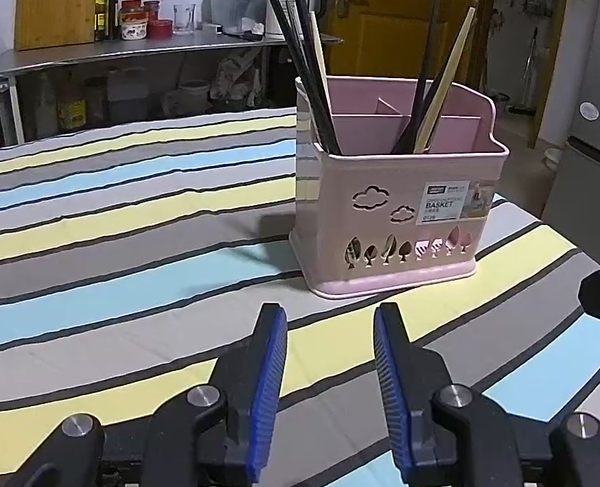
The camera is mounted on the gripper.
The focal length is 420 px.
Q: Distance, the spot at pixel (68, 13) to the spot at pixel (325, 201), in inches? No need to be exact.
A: 58 inches.
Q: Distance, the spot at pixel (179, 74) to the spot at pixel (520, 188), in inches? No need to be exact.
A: 73 inches.
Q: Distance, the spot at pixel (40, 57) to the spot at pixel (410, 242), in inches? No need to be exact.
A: 51 inches.
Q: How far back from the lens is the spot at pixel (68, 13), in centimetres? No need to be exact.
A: 118 centimetres.
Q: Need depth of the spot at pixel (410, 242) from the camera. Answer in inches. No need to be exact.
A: 12 inches.
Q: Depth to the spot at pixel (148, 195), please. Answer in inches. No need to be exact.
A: 16 inches.
